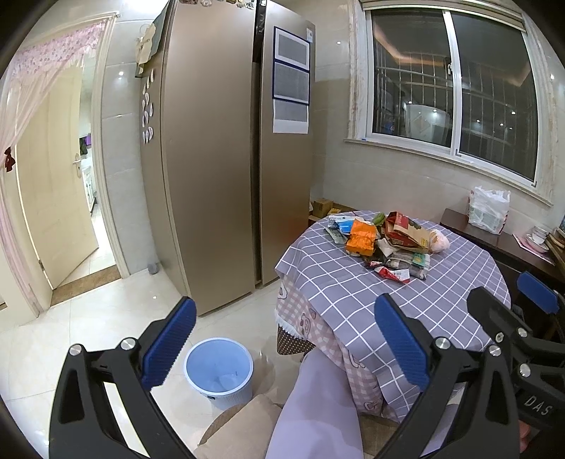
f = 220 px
How far should the jaws open to grab the orange packet? (Unit: centimeters)
5.7 cm.
Please tell me whether the orange packet or the tall gold fridge is farther from the camera.
The tall gold fridge.
Which has the larger depth value, the red-and-white wrapper or the blue waste bin?
The blue waste bin.
